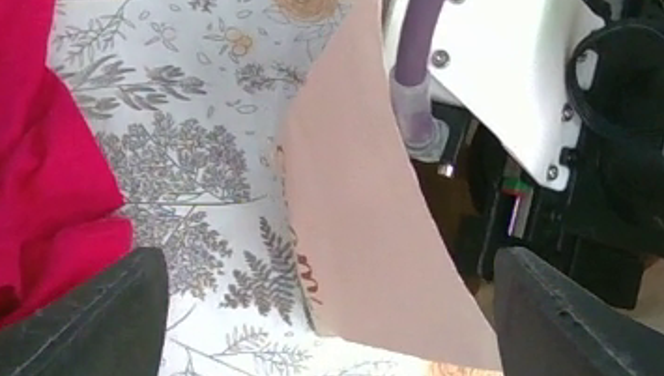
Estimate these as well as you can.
So how much further back is the point at [144, 244] than the point at [663, 358], then?
a: 21.3 centimeters
b: 35.3 centimeters
c: 58.6 centimeters
d: 12.9 centimeters
b
So how much further back is the point at [55, 152] than the point at [620, 144], then?
a: 8.1 centimeters
b: 38.5 centimeters
c: 17.7 centimeters
d: 3.7 centimeters
c
Which of these is closer to the viewer: the point at [571, 10] or the point at [528, 363]?
a: the point at [528, 363]
b: the point at [571, 10]
a
Report the depth value at the point at [66, 113].
a: 22.9 centimeters
b: 42.6 centimeters
c: 12.3 centimeters
d: 79.3 centimeters
b
The point at [620, 144] from the point at [663, 358], distance?
a: 32.0 centimeters
b: 16.3 centimeters
b
Find the real distance, not the image one, between the point at [571, 10] and the point at [528, 363].
a: 14.8 centimeters
b: 27.2 centimeters
c: 8.1 centimeters
a
